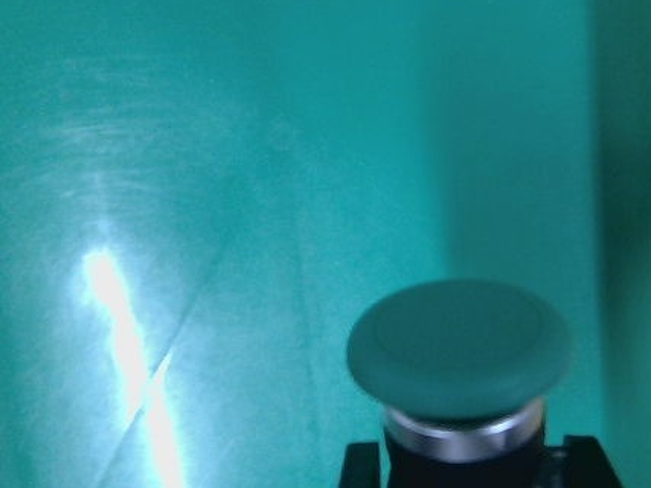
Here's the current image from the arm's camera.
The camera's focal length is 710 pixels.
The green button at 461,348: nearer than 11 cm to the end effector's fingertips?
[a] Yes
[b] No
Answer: a
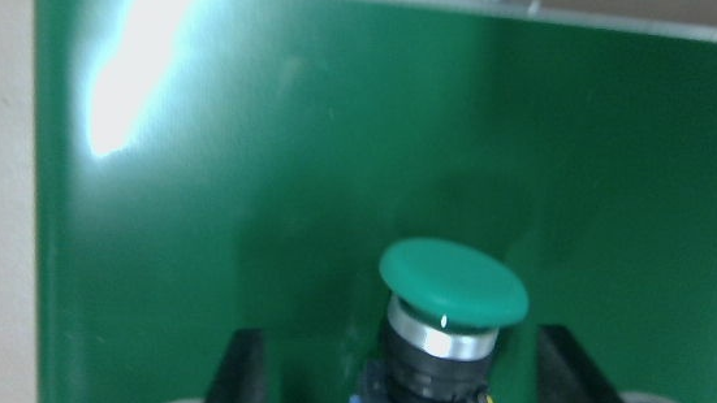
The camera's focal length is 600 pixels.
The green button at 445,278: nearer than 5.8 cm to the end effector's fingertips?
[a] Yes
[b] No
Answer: a
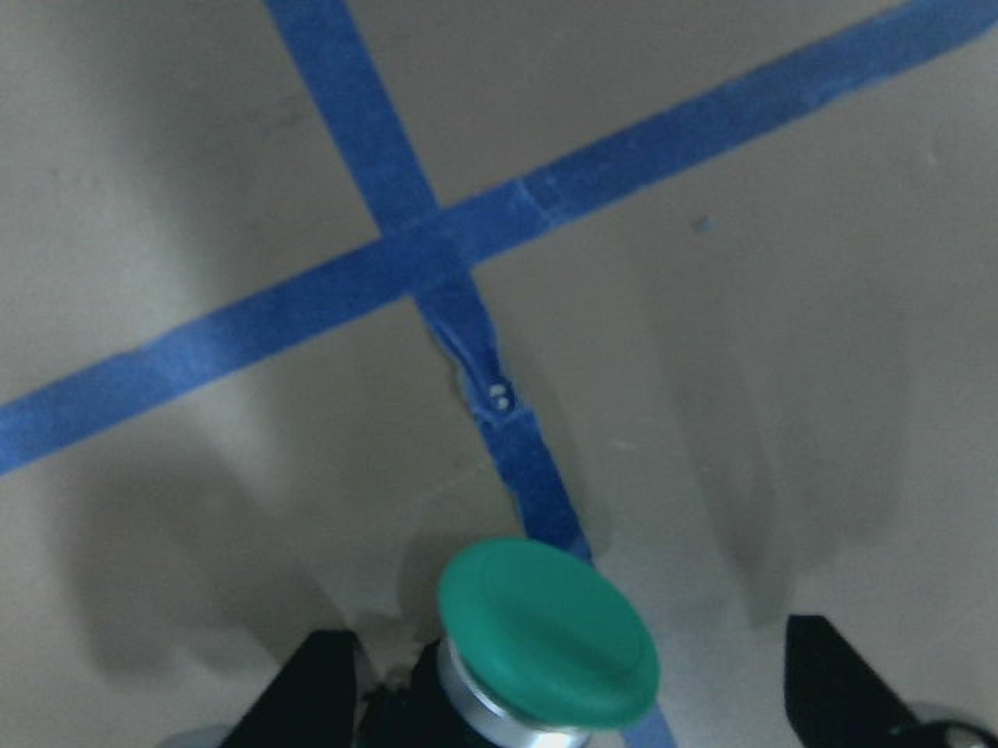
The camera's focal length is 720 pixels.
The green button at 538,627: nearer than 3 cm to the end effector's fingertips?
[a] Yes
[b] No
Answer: b
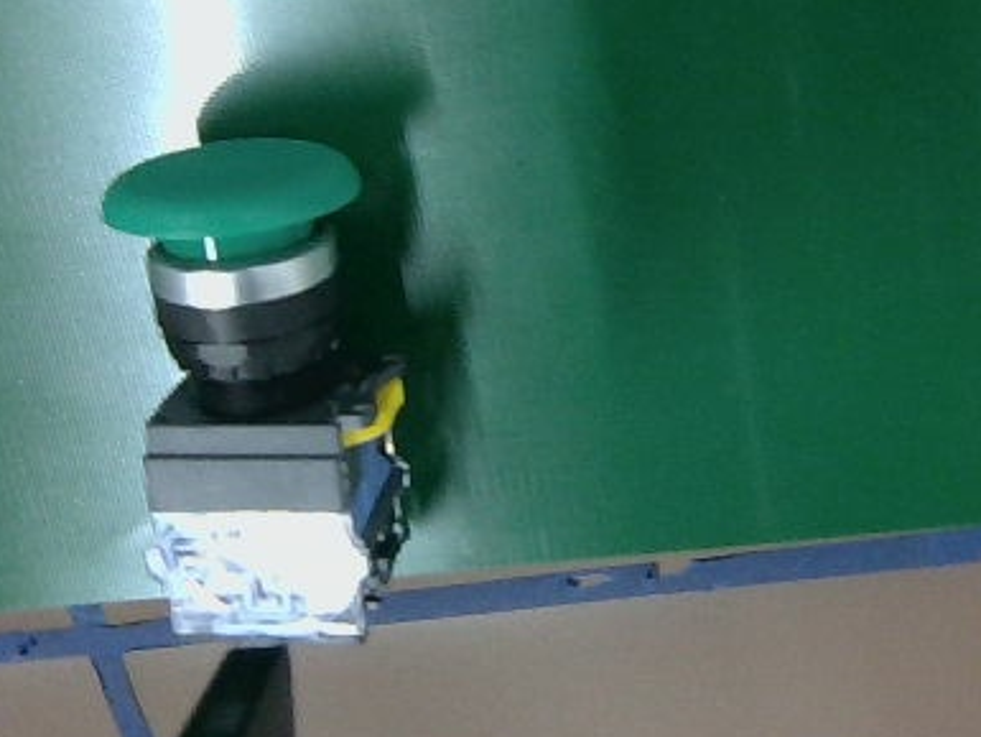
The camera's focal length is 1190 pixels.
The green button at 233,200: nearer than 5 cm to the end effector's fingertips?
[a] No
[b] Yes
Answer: a
